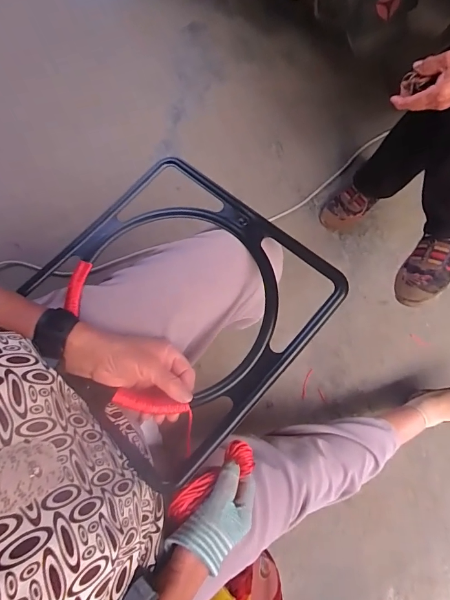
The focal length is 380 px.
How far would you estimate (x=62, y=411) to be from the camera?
1.133 feet

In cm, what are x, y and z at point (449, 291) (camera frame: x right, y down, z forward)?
(58.1, -2.3, 97.1)

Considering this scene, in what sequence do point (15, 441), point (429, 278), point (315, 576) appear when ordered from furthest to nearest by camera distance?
point (315, 576) > point (429, 278) > point (15, 441)

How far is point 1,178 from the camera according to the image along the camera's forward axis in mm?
1130

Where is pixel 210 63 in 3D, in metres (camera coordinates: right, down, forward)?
(-0.044, -0.713, 1.133)

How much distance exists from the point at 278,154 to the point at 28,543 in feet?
3.39

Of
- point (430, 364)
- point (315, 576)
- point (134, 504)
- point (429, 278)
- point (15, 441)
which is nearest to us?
point (15, 441)

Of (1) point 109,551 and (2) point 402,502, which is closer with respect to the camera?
(1) point 109,551

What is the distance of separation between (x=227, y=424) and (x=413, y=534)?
721 millimetres

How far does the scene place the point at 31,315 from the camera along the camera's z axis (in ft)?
1.37

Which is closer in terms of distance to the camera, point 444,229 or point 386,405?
point 444,229

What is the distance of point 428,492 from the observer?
87.1 centimetres

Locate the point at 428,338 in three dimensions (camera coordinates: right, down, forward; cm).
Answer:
(51.8, 9.8, 95.5)

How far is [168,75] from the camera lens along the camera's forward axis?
44.58 inches

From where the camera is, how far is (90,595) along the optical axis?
0.916ft

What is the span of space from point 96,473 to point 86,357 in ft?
0.42

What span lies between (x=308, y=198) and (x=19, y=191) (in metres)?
0.86

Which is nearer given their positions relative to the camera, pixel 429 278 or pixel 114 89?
pixel 429 278

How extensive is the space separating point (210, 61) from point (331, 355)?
3.064 ft

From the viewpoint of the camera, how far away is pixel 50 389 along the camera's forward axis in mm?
342

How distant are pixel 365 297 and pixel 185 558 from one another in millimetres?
748

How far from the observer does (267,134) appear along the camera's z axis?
1.07 m

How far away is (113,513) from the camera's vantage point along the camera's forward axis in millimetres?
333
